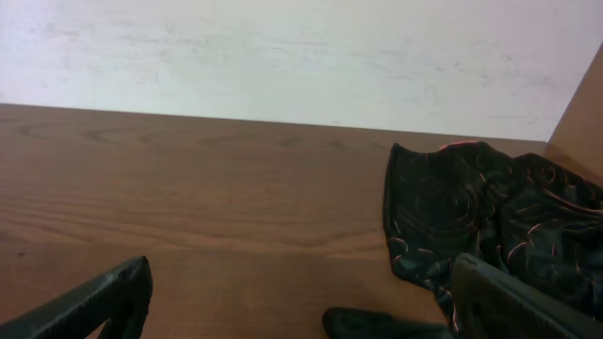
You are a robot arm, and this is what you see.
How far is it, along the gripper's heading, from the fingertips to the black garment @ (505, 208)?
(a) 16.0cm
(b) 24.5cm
b
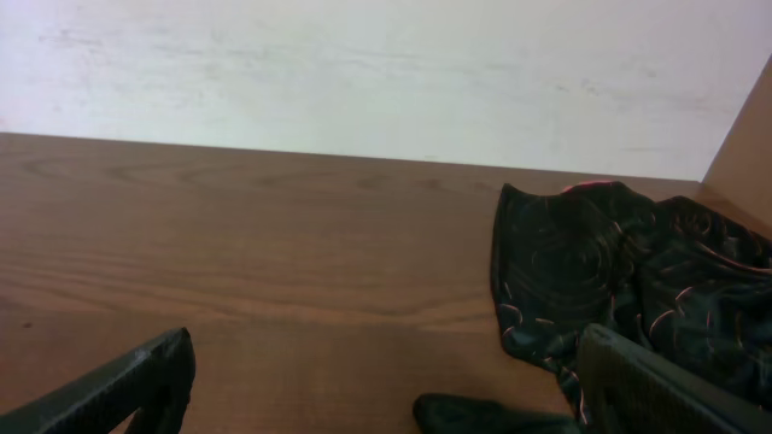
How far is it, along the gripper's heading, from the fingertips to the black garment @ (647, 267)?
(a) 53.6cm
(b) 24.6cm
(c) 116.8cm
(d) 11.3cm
b
